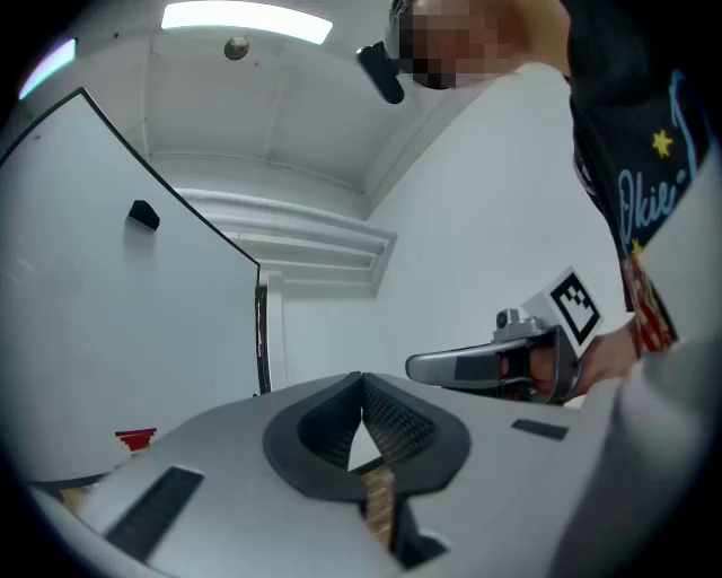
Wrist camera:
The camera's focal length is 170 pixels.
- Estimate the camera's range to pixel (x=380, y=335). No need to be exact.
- It's 161 cm away.
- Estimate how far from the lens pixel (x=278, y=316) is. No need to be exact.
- Somewhere near 120 cm.
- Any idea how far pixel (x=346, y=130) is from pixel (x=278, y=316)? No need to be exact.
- It comes to 211 cm.
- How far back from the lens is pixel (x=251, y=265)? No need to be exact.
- Its depth is about 91 cm.
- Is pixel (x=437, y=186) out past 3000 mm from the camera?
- No.
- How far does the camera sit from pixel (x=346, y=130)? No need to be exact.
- Roughly 154 cm from the viewpoint.
